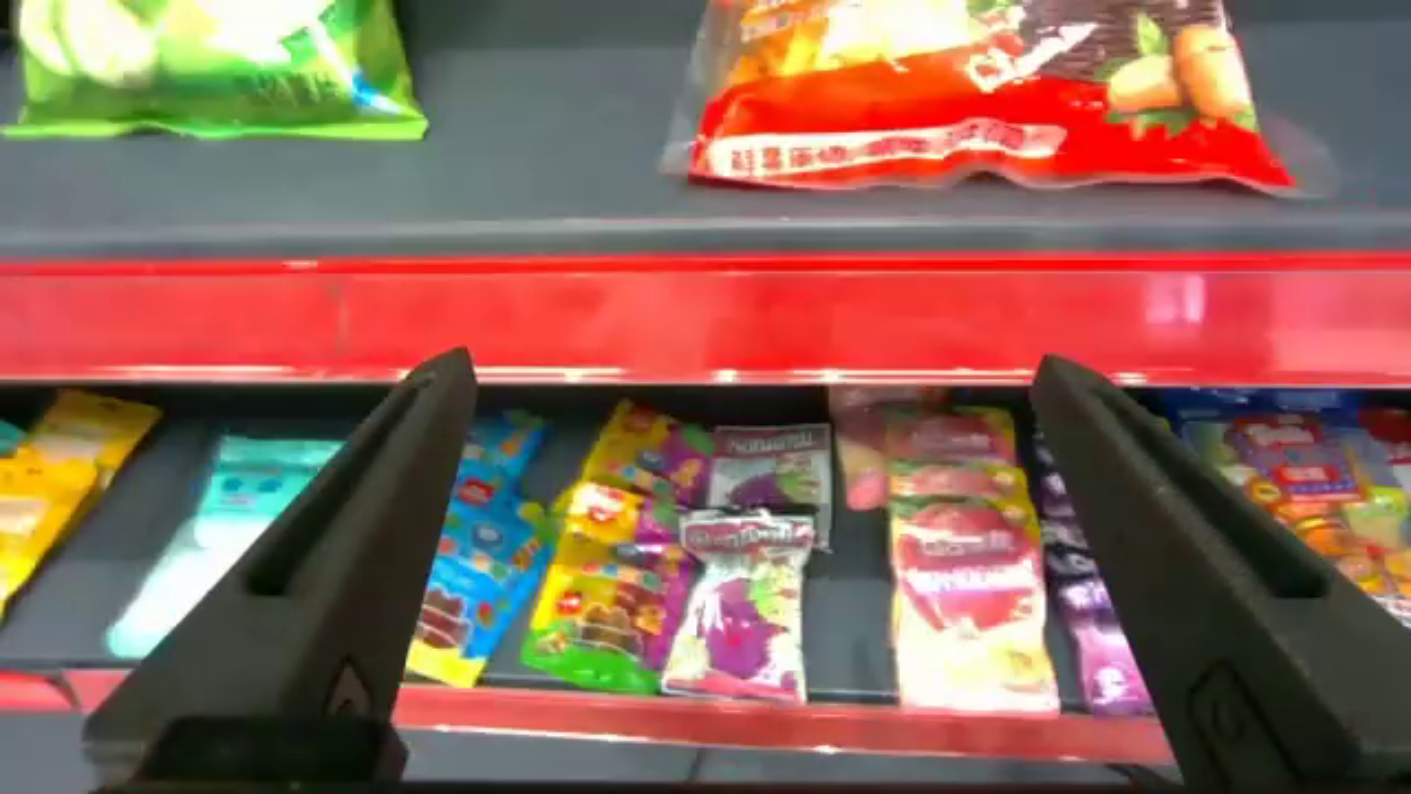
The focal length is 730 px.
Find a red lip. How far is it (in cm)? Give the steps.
Location: (706, 320)
Edges: (705, 256), (705, 382)
Size in pixels = 382 − 256 = 126 px
Real size ≈ 3.8 cm
Depth = focal length × real size ÷ size in pixels = 730 × 3.8 ÷ 126 = 22.0 cm
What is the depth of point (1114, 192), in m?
0.214
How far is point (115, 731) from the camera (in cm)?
6.3
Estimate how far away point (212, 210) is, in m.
0.237
